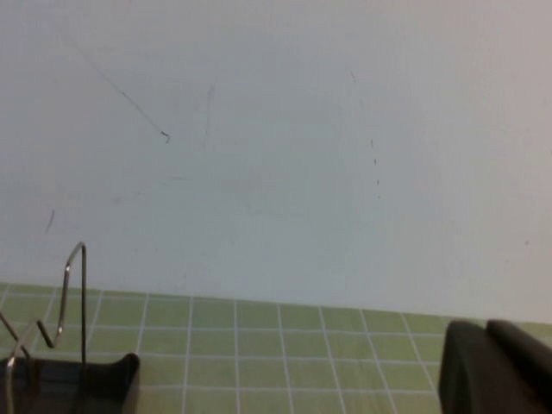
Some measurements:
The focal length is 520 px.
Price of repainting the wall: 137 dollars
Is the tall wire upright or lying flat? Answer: The tall wire is upright.
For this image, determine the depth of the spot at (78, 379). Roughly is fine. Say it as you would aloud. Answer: Four hundred sixty-three millimetres
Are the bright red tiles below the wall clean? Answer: The tiles are green, not red.
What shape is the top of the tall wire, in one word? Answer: Curved
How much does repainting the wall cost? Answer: 137 dollars
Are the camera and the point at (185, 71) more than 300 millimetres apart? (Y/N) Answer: Y
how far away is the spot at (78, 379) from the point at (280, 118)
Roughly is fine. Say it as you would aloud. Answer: Two hundred ninety-six millimetres
